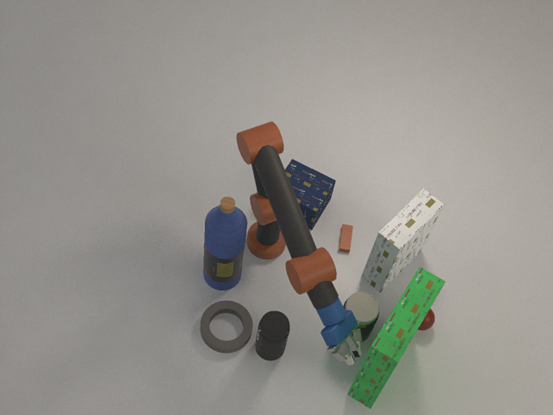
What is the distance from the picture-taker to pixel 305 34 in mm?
2337

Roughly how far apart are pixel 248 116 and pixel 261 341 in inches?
26.08

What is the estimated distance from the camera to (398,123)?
7.229 feet

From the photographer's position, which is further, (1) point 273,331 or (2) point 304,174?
(2) point 304,174

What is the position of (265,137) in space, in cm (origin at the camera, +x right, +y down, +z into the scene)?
(-2.2, -14.4, 173.3)

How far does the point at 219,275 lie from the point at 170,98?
1.859 feet

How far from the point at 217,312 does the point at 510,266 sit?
28.08 inches

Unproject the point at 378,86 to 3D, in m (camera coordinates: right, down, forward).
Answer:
(0.274, -0.326, 2.262)

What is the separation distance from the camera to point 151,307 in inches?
73.63

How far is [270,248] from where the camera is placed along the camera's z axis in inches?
76.17

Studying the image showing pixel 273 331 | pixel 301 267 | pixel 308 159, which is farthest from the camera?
pixel 308 159

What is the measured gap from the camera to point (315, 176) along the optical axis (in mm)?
1987

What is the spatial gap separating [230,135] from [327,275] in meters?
0.63

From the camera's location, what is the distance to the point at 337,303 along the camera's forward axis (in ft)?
5.41

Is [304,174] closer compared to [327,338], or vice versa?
[327,338]

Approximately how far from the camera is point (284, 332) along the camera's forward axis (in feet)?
5.67

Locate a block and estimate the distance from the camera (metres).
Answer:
[346,238], 1.990 metres

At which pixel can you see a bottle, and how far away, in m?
(224, 245), 1.723 m

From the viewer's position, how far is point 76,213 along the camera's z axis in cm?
197.7
